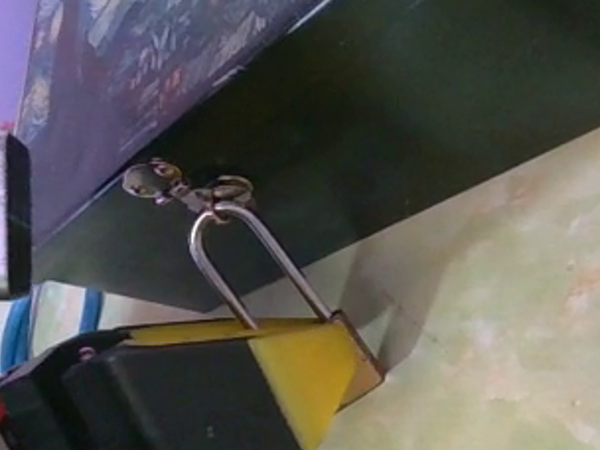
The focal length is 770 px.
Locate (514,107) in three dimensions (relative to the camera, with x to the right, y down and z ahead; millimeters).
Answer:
(52, -29, 186)

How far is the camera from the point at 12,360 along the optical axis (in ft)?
1.786

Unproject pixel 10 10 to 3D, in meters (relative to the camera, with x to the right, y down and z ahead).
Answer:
(-0.291, -0.216, 0.850)

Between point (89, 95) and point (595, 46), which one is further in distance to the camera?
point (89, 95)

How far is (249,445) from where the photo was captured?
0.200 meters

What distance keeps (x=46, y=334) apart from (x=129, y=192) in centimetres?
32.9

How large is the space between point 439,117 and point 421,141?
12 millimetres

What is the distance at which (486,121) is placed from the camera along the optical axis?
7.60 inches

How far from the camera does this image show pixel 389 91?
0.596 feet

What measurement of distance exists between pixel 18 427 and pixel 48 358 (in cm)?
2.6

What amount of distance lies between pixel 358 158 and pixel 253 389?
6.8 cm

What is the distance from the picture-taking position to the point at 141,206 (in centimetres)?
23.9

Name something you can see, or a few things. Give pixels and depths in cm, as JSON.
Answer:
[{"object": "Starry Night tin", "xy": [356, 46], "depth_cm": 16.6}]

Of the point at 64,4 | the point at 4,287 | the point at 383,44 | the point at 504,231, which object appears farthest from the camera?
the point at 64,4

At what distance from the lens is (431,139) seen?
7.90 inches

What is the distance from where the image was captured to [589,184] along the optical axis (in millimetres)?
192

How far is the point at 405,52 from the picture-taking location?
0.548 feet

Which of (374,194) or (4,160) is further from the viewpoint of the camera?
(374,194)
